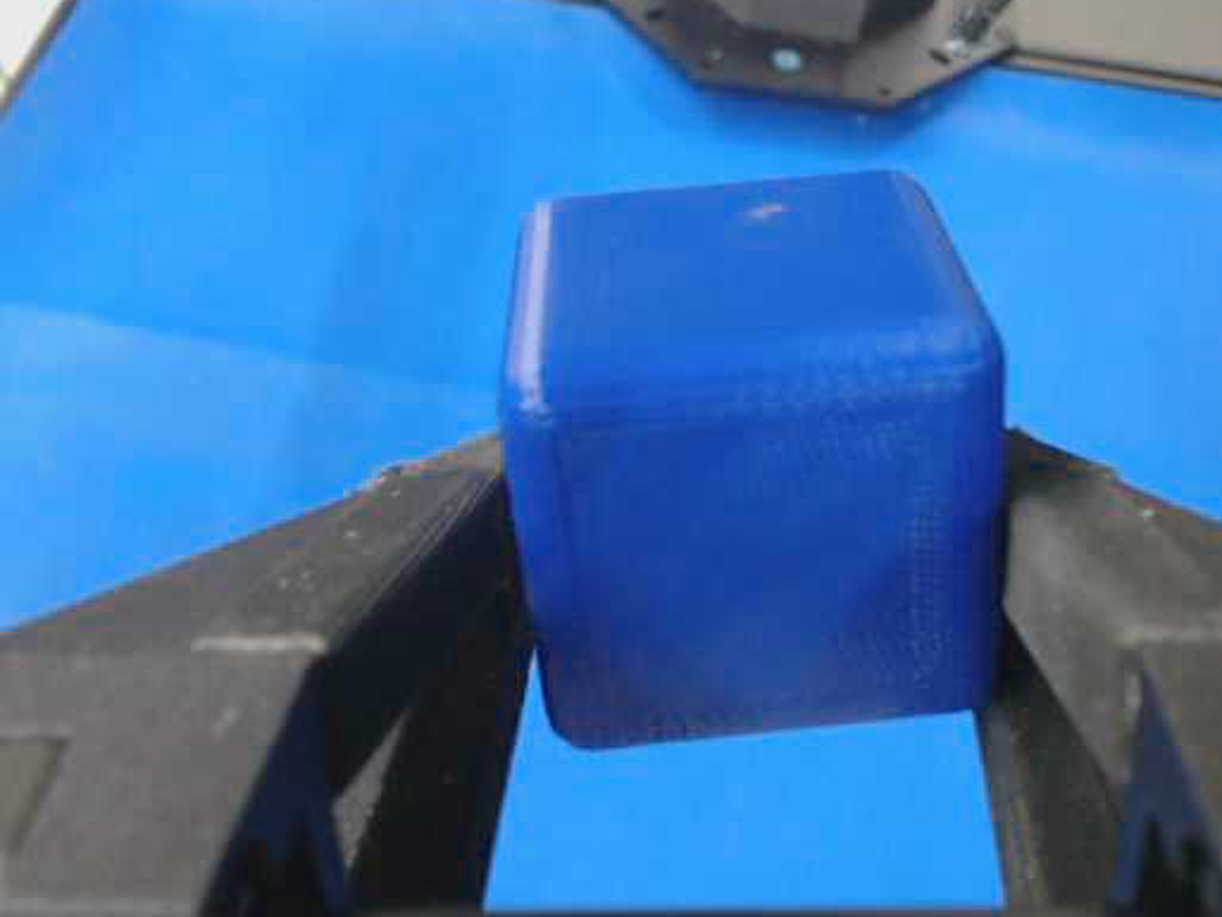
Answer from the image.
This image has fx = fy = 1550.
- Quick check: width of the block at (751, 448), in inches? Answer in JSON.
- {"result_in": 1.5}
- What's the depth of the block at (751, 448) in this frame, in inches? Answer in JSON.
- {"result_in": 4.5}
